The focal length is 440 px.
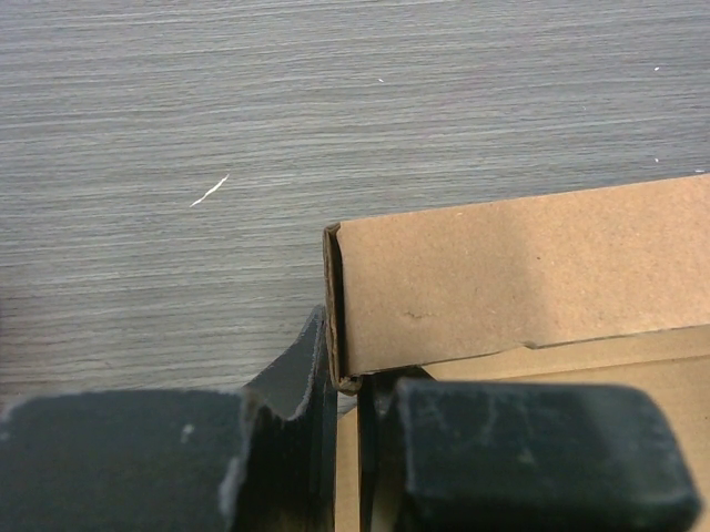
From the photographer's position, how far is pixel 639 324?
0.278 ft

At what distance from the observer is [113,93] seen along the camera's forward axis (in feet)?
0.812

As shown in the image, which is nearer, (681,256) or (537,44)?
(681,256)

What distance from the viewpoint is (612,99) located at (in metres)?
0.237

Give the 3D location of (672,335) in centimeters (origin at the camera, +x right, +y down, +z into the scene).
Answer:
(14.7, 3.1, 20.1)

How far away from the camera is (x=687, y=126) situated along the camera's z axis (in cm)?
23.1

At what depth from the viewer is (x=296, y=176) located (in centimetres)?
23.0

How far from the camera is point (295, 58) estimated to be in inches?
9.84

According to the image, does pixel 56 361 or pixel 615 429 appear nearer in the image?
pixel 615 429

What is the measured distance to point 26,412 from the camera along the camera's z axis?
0.109 ft

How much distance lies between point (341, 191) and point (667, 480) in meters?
0.206

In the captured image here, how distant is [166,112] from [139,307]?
11.1cm

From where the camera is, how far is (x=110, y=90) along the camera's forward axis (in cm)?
24.8

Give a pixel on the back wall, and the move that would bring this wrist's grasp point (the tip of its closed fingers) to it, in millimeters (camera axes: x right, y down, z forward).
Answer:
[510,277], offset (35, -16, -62)

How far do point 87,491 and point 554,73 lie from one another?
279mm

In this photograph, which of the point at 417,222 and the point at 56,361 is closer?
the point at 417,222

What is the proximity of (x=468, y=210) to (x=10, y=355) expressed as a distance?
0.757 feet

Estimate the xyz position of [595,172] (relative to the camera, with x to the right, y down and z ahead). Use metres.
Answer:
(0.125, -0.050, 0.225)
